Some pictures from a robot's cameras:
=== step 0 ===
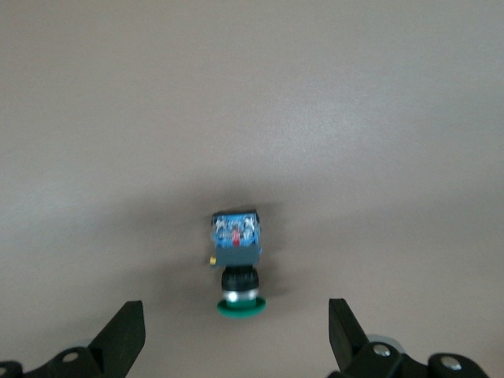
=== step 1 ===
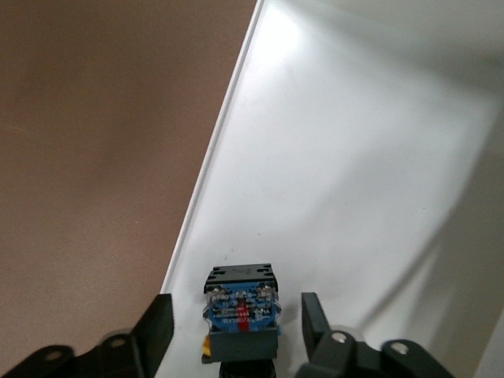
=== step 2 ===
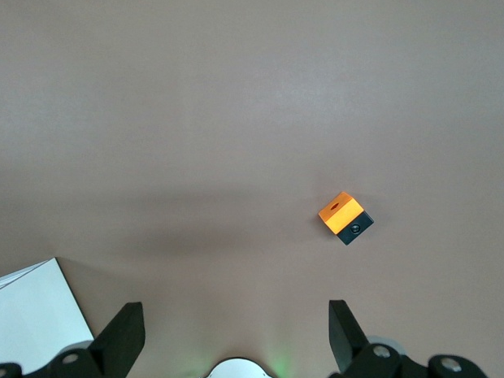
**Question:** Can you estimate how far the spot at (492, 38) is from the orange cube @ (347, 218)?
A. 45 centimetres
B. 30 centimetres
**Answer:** A.

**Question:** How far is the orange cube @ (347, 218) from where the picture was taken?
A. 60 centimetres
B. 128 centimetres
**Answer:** A.

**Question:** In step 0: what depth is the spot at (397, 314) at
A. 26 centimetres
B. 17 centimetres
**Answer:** A.

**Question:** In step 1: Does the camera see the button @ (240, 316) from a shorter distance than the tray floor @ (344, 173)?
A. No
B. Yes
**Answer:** B.

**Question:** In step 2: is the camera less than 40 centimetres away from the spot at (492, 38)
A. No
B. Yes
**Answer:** A.

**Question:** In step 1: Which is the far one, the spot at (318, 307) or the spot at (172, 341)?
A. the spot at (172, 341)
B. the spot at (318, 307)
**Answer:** A.

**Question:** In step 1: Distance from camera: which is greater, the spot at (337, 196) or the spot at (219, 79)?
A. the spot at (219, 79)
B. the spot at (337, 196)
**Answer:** A.

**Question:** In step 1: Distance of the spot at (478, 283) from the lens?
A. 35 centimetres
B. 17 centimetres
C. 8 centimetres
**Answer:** B.

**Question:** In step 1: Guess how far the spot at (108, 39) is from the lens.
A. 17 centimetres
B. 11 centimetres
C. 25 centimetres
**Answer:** C.

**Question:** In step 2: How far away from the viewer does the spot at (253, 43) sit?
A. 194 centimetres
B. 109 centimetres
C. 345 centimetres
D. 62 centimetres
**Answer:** D.

